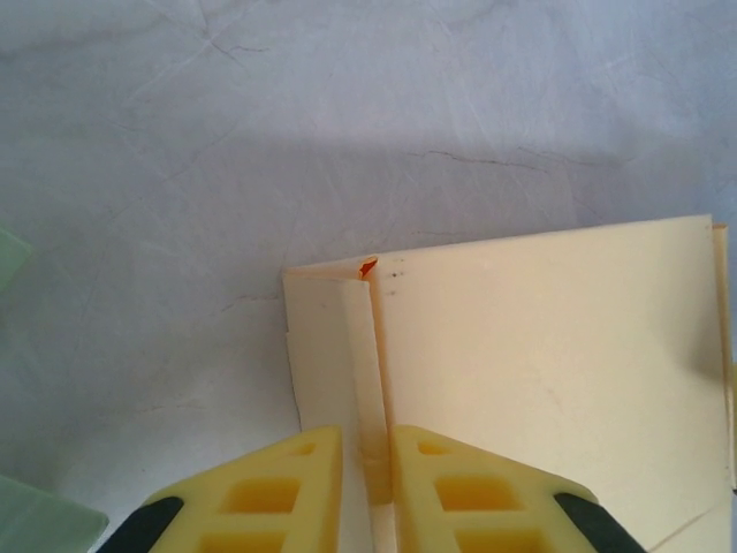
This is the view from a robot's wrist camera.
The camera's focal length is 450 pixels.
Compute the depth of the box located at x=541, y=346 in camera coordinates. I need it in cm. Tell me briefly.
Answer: Close to 11.7 centimetres.
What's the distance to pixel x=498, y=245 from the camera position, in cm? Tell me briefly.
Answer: Looks like 11.0 centimetres.
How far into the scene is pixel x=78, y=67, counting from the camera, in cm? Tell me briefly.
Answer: 9.6 centimetres or so.
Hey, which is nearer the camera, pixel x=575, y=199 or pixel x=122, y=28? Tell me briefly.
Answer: The nearer one is pixel x=122, y=28.
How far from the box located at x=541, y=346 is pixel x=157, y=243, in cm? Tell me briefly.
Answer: ~9.9 centimetres
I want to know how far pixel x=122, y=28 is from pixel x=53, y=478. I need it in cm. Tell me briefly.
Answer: Just about 9.9 centimetres.
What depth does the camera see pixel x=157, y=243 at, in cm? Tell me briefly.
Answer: I'd say 10.5 centimetres.
